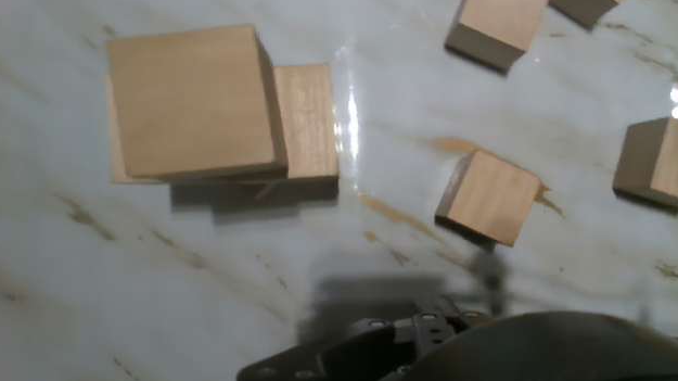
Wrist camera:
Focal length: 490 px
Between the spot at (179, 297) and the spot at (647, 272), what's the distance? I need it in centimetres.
35.8
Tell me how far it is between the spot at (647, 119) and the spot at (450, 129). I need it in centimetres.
15.1
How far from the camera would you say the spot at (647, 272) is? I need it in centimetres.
37.4
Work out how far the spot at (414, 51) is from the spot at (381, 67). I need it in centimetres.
2.9
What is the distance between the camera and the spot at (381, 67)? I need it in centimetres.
37.7
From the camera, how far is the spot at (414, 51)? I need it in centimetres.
37.7
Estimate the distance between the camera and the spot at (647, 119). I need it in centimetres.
37.4
